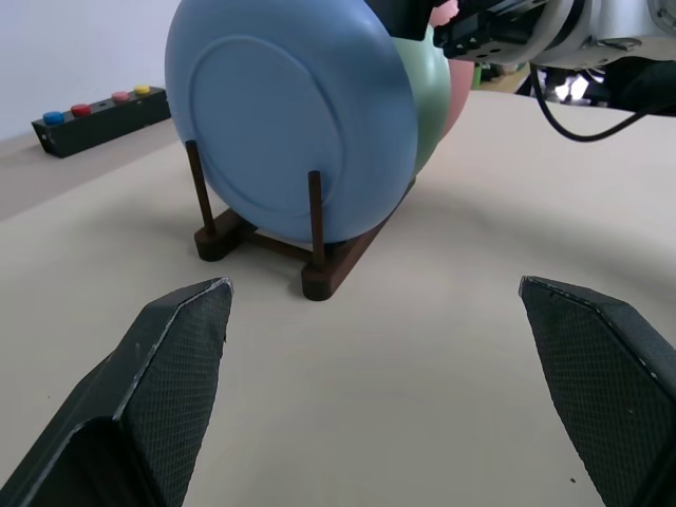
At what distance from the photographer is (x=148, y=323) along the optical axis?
0.230 ft

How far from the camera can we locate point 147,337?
6.7 cm

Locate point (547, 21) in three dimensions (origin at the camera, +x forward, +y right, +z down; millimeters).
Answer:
(235, 118, -134)

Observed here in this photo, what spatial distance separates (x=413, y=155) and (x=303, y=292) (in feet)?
0.406

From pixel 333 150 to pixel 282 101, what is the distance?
0.041 meters

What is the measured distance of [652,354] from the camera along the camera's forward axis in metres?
0.063

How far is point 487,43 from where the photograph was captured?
0.771 ft

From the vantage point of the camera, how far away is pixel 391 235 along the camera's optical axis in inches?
14.56

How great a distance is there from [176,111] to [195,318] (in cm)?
25.2

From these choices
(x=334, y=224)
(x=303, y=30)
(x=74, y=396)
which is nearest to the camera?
(x=74, y=396)

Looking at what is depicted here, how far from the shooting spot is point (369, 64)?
0.734 ft

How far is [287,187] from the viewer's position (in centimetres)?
28.5

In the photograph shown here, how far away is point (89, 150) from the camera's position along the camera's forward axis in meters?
0.557

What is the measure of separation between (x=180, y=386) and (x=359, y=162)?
0.203 metres

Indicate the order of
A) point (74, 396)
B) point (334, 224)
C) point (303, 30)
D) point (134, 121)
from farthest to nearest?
point (134, 121)
point (334, 224)
point (303, 30)
point (74, 396)

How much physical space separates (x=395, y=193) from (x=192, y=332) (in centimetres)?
22.1

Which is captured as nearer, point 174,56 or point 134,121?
point 174,56

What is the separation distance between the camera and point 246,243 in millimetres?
365

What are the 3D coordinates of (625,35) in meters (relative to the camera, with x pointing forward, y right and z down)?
(0.246, 0.170, -0.131)

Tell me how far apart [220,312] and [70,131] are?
1.892ft

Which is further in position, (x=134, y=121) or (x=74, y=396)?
(x=134, y=121)

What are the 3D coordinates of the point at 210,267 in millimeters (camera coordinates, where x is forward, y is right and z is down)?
(341, -106, 10)

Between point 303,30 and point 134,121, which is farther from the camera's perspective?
point 134,121
